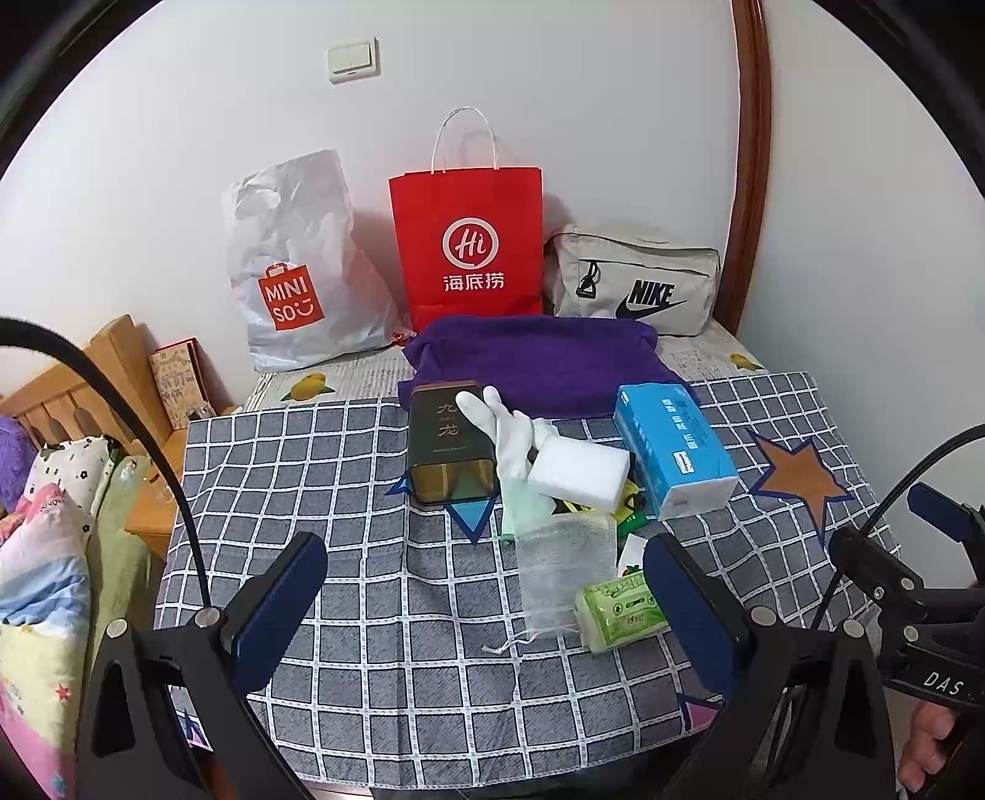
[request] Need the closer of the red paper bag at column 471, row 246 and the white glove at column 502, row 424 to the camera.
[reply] It looks like the white glove is nearer.
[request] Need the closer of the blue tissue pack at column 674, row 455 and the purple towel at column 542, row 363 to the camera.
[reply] It looks like the blue tissue pack is nearer.
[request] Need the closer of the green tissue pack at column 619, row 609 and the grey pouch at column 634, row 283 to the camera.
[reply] It looks like the green tissue pack is nearer.
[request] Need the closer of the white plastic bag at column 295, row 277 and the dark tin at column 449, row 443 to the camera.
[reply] It looks like the dark tin is nearer.
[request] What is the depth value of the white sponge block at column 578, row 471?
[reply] That's 316 mm.
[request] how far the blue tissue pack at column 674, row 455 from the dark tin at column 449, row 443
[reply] Somewhere around 215 mm.
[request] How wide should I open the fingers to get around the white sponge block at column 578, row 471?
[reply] 55 mm
